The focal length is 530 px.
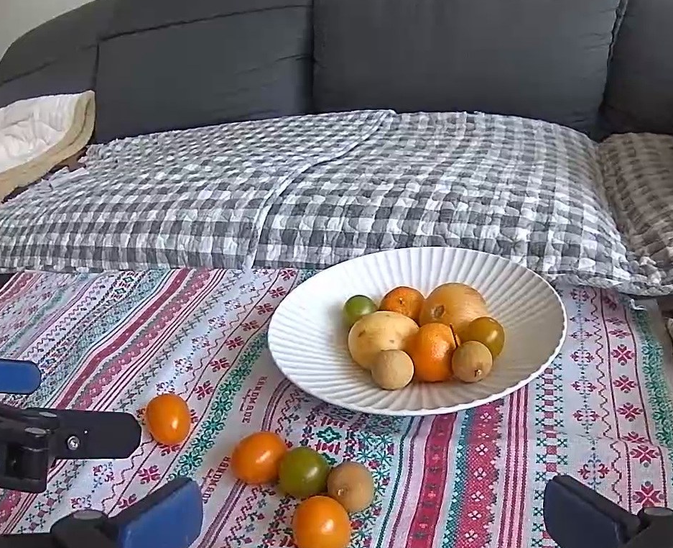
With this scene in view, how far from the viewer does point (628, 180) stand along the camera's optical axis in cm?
62.2

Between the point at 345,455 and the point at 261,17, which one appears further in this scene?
the point at 261,17

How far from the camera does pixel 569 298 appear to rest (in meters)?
0.434

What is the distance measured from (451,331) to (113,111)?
1135 mm

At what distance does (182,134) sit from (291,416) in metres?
0.876

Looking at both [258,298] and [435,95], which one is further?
[435,95]

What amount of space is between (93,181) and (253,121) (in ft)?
1.178

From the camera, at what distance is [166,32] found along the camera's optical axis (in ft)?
3.730

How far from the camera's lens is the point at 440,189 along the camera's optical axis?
21.32 inches

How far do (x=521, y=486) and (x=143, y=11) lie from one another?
4.406 feet

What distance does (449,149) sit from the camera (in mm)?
720

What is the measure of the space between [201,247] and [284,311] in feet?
0.660

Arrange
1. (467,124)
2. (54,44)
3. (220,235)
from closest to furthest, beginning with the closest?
1. (220,235)
2. (467,124)
3. (54,44)

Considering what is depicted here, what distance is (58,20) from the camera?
134.3cm

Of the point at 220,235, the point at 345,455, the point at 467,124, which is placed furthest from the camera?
the point at 467,124

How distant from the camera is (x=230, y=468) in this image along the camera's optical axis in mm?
324

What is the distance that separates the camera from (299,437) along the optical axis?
1.079ft

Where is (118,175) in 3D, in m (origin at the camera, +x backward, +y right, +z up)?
(-0.803, -0.348, 0.167)

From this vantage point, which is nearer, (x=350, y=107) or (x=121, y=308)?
(x=121, y=308)

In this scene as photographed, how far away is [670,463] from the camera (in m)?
0.247

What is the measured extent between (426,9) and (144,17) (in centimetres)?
71.7

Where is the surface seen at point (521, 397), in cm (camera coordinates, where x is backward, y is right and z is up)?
(-33.9, 12.5, -8.1)

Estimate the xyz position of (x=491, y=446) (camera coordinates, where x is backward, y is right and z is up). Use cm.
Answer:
(-29.1, 9.0, -9.9)
